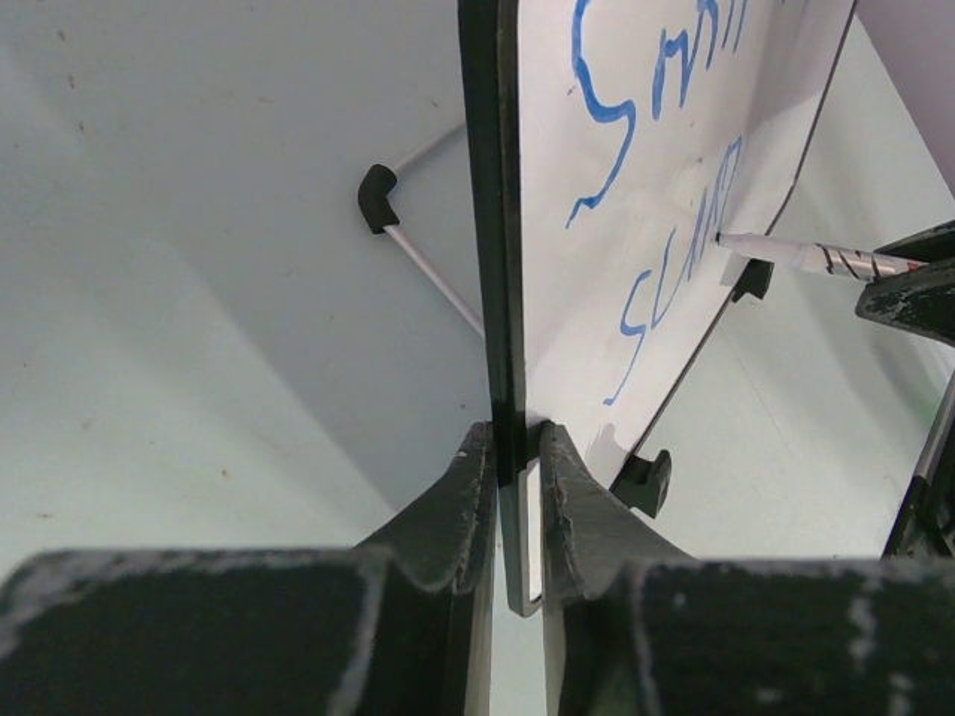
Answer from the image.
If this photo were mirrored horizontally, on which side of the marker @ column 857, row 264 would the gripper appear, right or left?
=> right
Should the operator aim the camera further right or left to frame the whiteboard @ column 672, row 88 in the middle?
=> right
